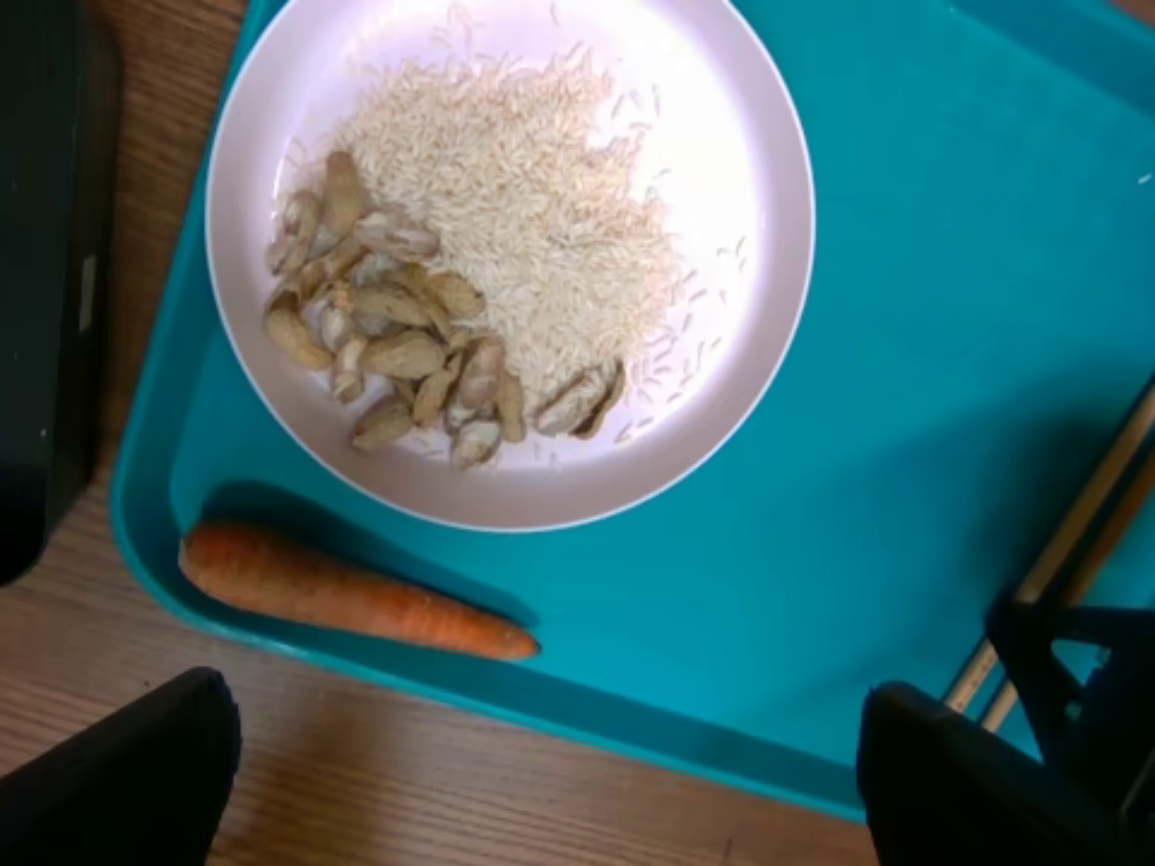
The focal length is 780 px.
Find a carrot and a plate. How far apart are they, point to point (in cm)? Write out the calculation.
Carrot: at (268, 576), depth ~ 25.8 cm
Plate: at (679, 51), depth ~ 23.9 cm
Offset in the image plane ~ 21.1 cm
Depth offset = 25.8 - 23.9 = 1.9 cm
Total distance = sqrt(offset in the image plane**2 + depth offset**2) = sqrt(21.1**2 + 1.9**2) = 21.2 cm
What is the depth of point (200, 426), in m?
0.27
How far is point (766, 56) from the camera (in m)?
0.23
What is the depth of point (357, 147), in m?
0.24
